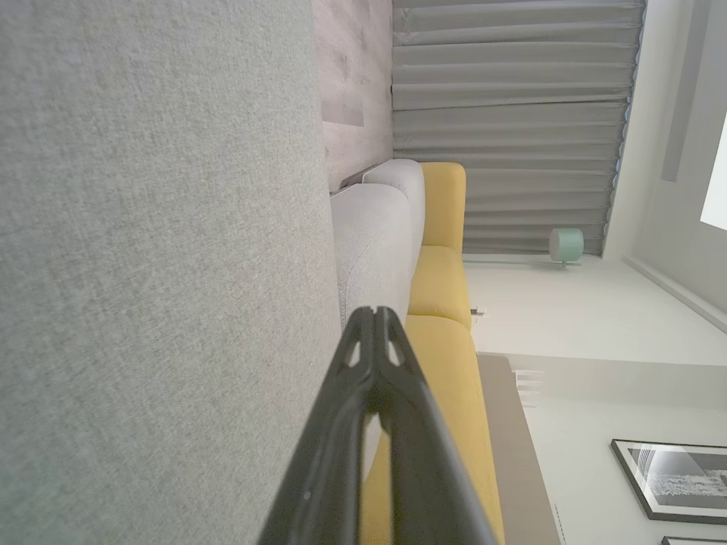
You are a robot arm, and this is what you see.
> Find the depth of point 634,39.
280.4 cm
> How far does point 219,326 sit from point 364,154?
223.8 cm
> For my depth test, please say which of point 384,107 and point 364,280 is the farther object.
point 384,107
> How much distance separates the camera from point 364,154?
228.9 cm
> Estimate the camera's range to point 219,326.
17.9 cm
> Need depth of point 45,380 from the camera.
10.4 cm
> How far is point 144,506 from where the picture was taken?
13.6 cm
